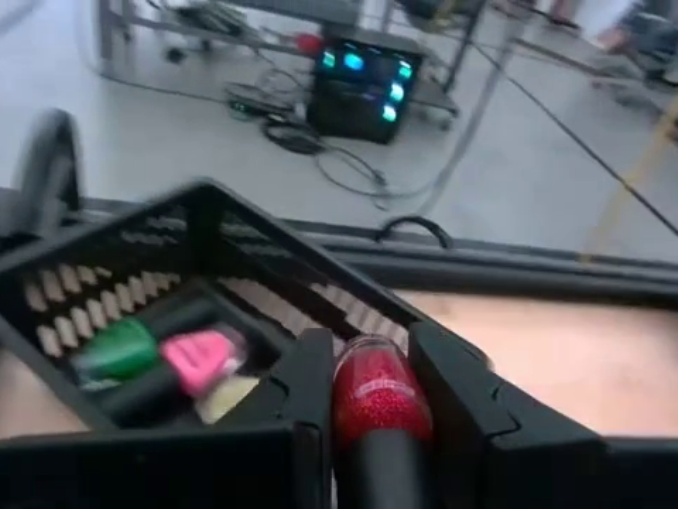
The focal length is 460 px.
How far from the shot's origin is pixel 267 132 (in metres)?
2.14

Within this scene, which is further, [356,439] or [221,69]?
[221,69]

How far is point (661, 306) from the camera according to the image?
32.8 cm

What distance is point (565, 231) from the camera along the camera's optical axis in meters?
2.15

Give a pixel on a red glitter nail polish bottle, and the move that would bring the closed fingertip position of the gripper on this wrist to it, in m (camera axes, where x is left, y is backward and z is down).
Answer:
[369, 398], offset (0.003, 0.038, 0.002)

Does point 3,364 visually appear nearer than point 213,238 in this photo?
Yes

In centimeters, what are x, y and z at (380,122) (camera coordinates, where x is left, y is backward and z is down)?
(-20.7, -230.4, -66.2)

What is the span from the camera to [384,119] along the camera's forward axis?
2.30 m

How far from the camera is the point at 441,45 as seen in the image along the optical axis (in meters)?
3.31

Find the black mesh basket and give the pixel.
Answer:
(178,304)

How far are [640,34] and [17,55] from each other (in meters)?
4.95

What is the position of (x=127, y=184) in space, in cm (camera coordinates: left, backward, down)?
(75.3, -161.1, -24.9)

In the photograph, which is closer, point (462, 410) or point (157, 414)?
point (462, 410)

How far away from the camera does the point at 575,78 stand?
4.39 meters

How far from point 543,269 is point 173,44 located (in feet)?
9.57

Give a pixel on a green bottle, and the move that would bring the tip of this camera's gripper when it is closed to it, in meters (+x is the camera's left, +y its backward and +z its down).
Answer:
(117, 351), offset (0.094, -0.066, 0.018)

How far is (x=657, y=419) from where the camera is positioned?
250 mm

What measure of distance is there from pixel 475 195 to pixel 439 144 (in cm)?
47.9

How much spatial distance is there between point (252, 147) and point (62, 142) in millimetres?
1827

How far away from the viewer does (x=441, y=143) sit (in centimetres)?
254.2
